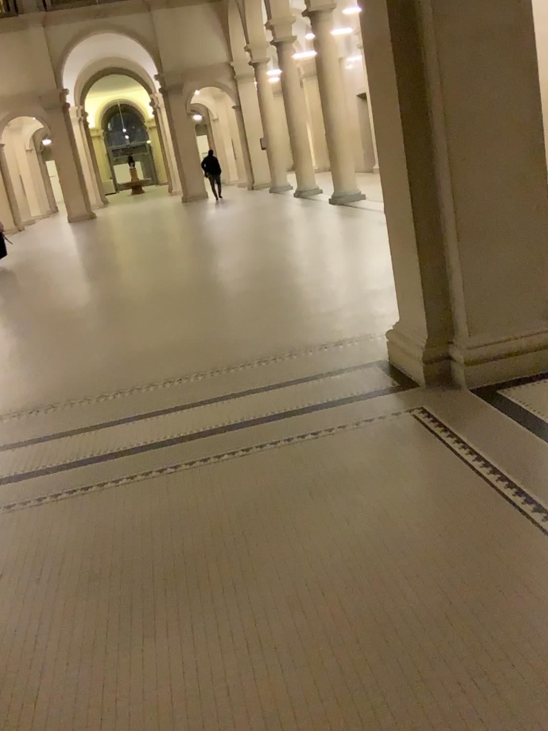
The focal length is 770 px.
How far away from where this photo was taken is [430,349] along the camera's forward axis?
4759 millimetres

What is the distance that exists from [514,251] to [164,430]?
237 centimetres

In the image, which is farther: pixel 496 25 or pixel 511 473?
pixel 496 25

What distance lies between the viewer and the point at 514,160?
14.5 feet

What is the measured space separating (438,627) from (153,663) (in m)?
0.95

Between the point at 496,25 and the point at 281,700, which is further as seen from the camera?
the point at 496,25

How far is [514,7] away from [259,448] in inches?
113

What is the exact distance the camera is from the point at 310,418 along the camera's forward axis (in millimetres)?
4598

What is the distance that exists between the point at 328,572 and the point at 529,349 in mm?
2310

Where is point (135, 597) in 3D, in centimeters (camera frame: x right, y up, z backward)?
(-53, -89, -305)

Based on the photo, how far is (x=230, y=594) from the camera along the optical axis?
2.97m

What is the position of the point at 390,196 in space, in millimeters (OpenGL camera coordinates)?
(713, 1028, -4664)

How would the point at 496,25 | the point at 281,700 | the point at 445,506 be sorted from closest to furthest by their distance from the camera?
1. the point at 281,700
2. the point at 445,506
3. the point at 496,25

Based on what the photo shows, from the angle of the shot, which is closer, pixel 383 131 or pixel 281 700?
pixel 281 700

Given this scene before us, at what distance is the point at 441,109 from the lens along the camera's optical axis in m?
4.30

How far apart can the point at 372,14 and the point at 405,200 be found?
108 cm

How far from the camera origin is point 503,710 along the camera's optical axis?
2153 mm

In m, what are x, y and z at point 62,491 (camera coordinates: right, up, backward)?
(-1.13, -0.67, -4.19)

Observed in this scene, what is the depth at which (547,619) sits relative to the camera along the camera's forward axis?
247 centimetres

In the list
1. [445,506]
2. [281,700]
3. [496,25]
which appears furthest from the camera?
[496,25]

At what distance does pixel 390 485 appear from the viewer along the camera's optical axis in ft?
11.8

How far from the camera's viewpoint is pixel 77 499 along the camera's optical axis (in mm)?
4067

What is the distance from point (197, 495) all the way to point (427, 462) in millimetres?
1134
